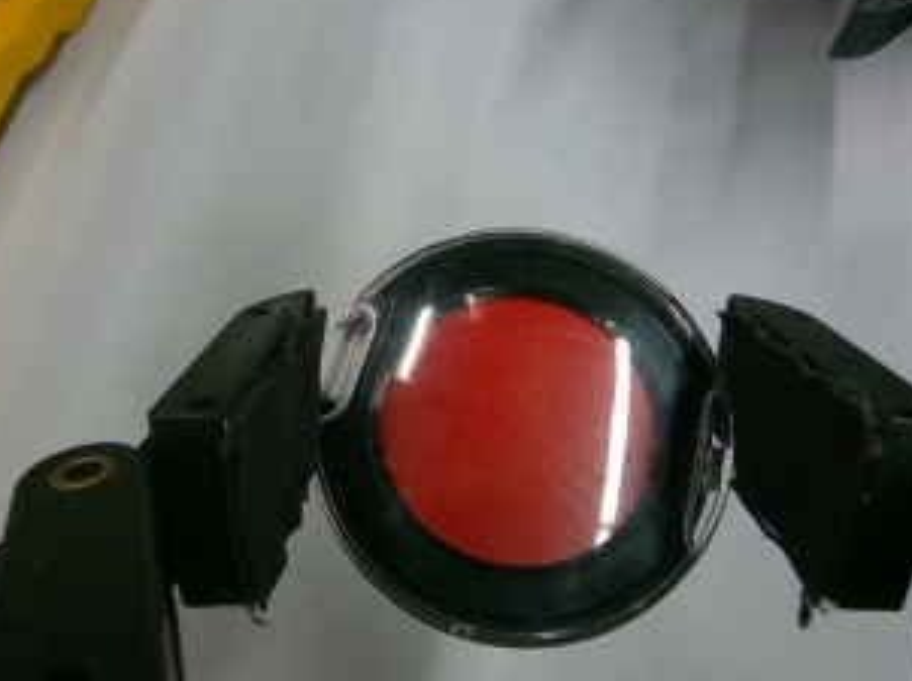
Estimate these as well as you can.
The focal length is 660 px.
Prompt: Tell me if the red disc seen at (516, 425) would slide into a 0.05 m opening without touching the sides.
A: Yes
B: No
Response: A

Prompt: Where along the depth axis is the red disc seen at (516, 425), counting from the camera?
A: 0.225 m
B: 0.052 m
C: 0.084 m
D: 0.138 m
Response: C

